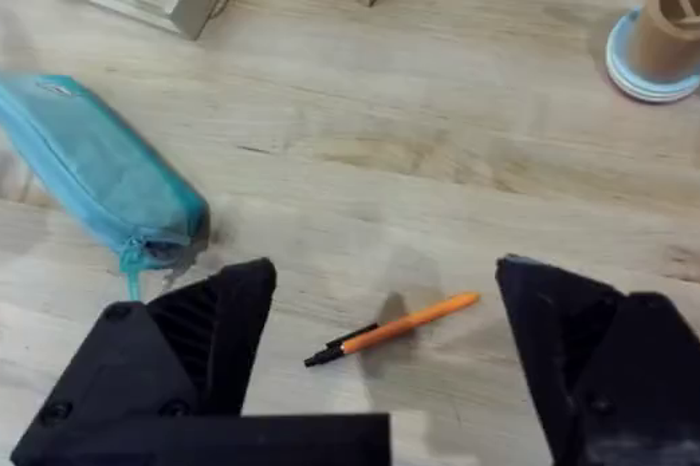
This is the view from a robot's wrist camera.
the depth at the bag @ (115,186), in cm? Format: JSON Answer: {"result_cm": 36.4}
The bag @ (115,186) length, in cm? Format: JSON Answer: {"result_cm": 20.7}
